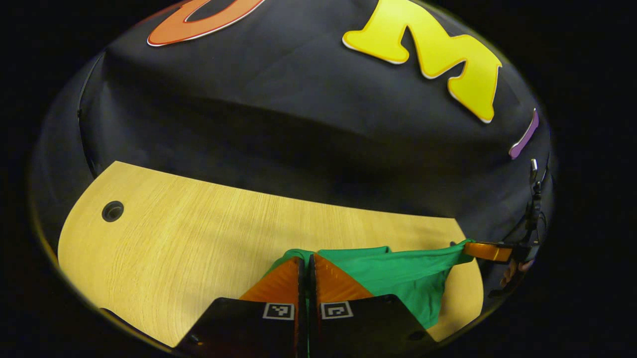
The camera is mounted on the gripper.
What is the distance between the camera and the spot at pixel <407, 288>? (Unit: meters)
I'd say 0.151 m.

